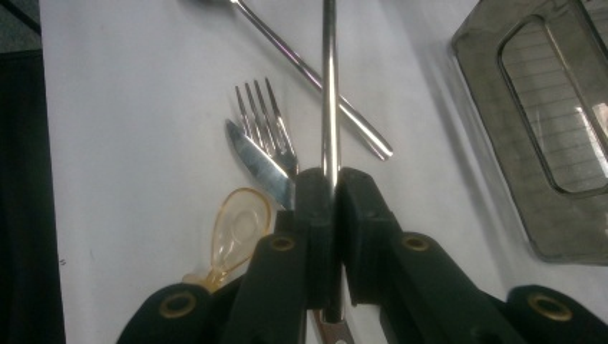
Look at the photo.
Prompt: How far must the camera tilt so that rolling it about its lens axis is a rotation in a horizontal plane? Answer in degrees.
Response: 15

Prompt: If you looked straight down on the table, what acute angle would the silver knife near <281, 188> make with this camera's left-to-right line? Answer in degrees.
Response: 45

